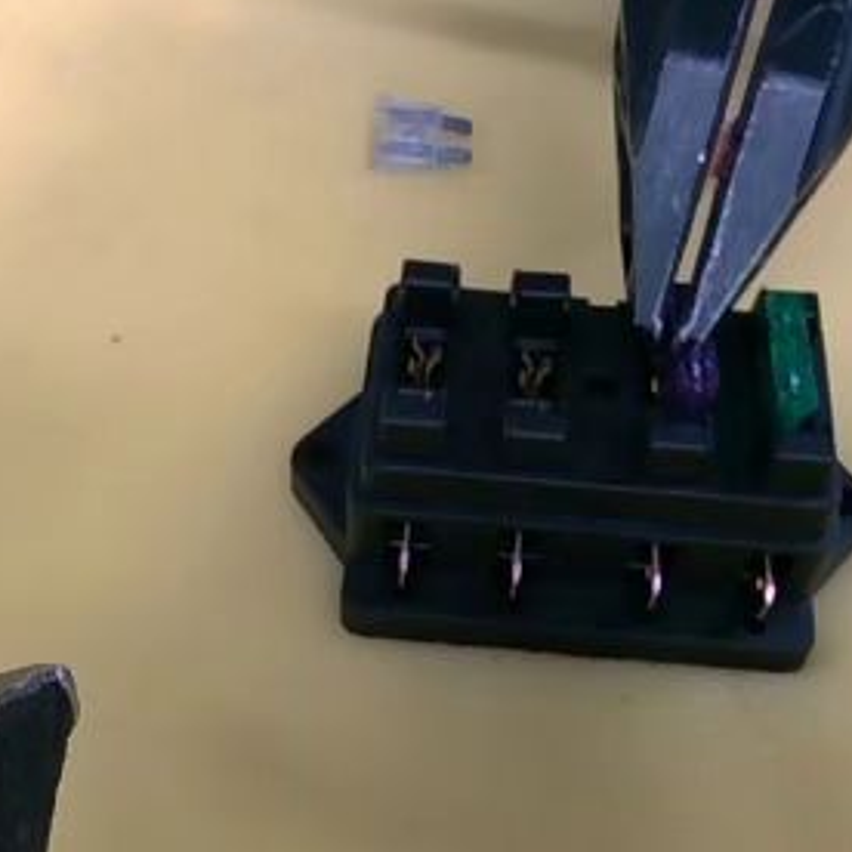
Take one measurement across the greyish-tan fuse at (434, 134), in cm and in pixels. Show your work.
Actual size: about 1.9 cm
Opposite edges: (375, 134), (470, 134)
Size in pixels = 470 - 375 = 95 px
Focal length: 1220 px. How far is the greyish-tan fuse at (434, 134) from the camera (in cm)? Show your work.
Depth = focal length * actual size / size in pixels = 1220 * 1.9 / 95 = 24.4 cm
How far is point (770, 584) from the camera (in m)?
0.16
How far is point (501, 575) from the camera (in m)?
0.16
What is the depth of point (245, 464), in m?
0.19
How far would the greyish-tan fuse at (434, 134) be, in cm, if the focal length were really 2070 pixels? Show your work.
Depth = focal length * actual size / size in pixels = 2070 * 1.9 / 95 = 41.4 cm
